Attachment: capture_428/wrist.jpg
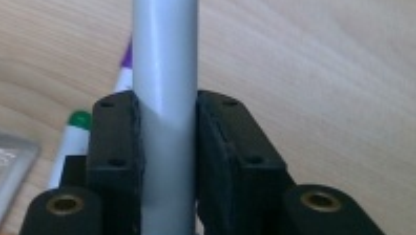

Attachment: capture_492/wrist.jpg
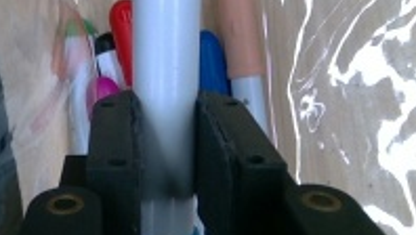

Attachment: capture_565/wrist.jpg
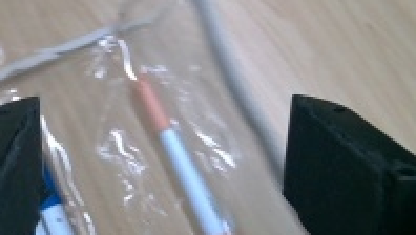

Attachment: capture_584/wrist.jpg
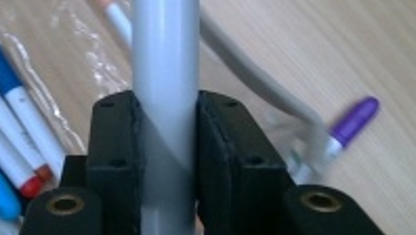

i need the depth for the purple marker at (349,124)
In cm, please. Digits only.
35.8
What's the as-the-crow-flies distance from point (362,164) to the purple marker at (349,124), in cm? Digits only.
3.3
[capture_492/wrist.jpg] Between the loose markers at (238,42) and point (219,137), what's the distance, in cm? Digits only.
13.6
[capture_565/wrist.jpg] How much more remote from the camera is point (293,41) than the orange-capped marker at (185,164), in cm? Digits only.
6.4
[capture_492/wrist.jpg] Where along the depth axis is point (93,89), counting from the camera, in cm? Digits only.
20.8
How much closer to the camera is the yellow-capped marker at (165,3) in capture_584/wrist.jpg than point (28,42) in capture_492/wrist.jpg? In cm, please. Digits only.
10.8
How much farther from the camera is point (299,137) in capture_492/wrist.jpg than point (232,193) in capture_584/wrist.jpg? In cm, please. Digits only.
15.3
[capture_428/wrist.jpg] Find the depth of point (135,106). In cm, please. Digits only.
10.8
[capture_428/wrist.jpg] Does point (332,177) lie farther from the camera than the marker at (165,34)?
yes
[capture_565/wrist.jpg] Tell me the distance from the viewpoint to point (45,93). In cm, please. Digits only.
32.6
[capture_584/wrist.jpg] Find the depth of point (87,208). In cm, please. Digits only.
7.1
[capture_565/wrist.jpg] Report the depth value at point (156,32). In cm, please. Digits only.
36.3
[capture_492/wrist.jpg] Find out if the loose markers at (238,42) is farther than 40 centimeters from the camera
no
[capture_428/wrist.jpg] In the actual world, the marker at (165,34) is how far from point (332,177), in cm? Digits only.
17.8
